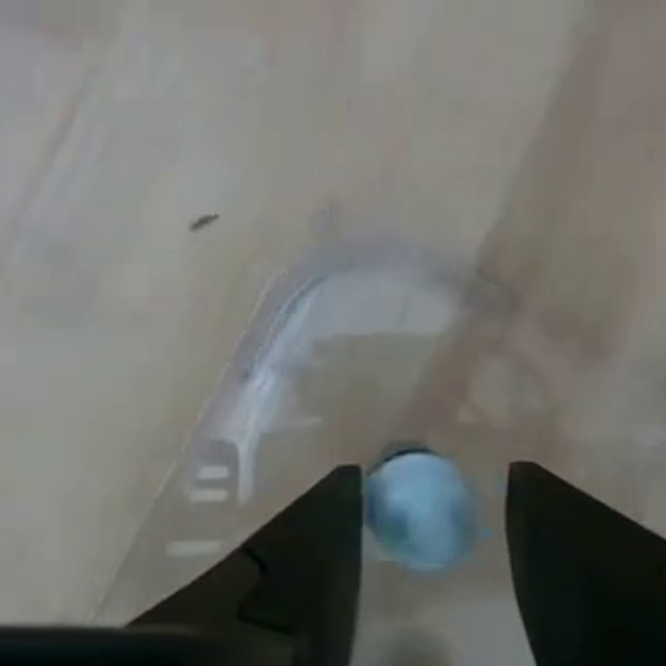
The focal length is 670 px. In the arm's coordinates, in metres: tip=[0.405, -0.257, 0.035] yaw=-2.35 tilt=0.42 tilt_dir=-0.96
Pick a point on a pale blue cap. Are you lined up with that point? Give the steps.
Pale blue cap: pixel (417, 508)
Going straight down, the gripper lands at: (407, 489)
Offset right in the picture ≈ 0.001 m
Offset up in the picture ≈ -0.003 m
Picture right, in the arm's axes = (cos(yaw), sin(yaw)) = (cos(-2.35), sin(-2.35)) = (-0.703, -0.711)
Picture up, in the arm's axes = (-sin(yaw), cos(yaw)) = (0.711, -0.703)
Move = offset right * picture right + offset up * picture up = 0.001 * (-0.703, -0.711) + (-0.003) * (0.711, -0.703) = (-0.003, 0.001) m
New position = tip + move = (0.405, -0.257) + (-0.003, 0.001) = (0.402, -0.256) m
Length of the move = sqrt((-0.003)^2 + 0.001^2) = 0.003 m
Lined up (within 0.02 m)? 0.003 < 0.02, so yes
